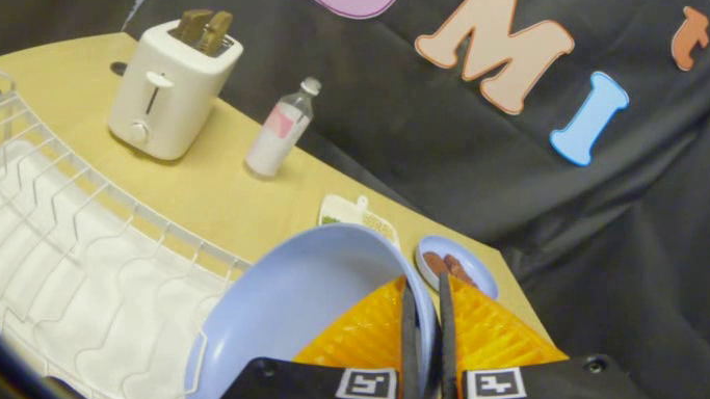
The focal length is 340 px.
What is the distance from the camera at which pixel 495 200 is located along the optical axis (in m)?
0.916

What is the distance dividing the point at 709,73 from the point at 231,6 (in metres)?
1.674

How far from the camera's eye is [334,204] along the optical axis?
618 millimetres

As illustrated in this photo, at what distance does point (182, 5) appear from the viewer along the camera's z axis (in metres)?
0.705

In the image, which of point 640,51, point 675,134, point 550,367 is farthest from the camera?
point 675,134

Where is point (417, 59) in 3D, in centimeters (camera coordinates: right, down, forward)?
(14.3, -38.9, 75.2)

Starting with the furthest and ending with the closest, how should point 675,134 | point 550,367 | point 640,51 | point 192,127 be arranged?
point 675,134, point 640,51, point 192,127, point 550,367

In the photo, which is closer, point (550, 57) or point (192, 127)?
point (192, 127)

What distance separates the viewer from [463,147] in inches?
33.65

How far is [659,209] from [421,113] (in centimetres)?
95.2

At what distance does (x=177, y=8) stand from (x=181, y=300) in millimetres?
868

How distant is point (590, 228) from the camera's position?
3.062ft

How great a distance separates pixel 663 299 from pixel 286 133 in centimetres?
119.2

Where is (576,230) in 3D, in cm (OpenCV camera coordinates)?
(71.3, 14.6, 95.0)

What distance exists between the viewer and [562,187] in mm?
878

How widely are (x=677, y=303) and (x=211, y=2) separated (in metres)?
1.701

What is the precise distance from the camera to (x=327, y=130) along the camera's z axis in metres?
0.856

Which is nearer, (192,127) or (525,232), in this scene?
(192,127)

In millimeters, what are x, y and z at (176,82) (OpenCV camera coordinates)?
(-241, -155, 373)

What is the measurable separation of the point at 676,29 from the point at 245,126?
1371mm

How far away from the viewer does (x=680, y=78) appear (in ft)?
2.260

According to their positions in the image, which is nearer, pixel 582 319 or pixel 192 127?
pixel 192 127

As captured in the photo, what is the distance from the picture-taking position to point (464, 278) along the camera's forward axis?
0.635 metres
